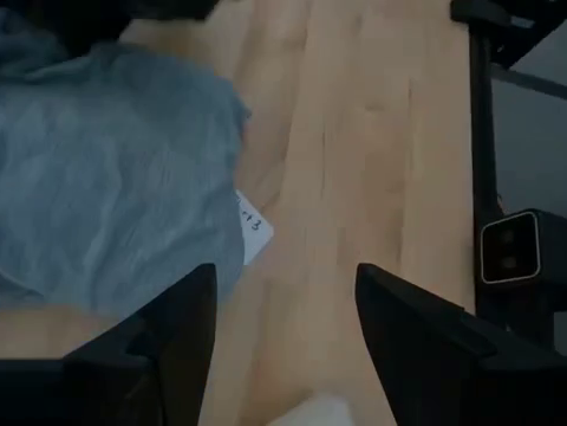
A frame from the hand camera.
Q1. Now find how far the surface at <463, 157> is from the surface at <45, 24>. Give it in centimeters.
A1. It's about 32.0 centimeters.

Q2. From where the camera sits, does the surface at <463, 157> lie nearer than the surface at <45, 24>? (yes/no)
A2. No.

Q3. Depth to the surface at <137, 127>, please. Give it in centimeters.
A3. I'd estimate 22.8 centimeters.

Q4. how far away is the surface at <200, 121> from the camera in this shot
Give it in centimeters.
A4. Somewhere near 25.1 centimeters.

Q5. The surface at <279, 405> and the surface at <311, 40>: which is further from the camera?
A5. the surface at <311, 40>

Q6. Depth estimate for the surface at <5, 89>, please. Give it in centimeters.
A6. Maybe 20.4 centimeters.

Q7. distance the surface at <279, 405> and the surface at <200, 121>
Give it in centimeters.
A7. Somewhere around 18.5 centimeters.

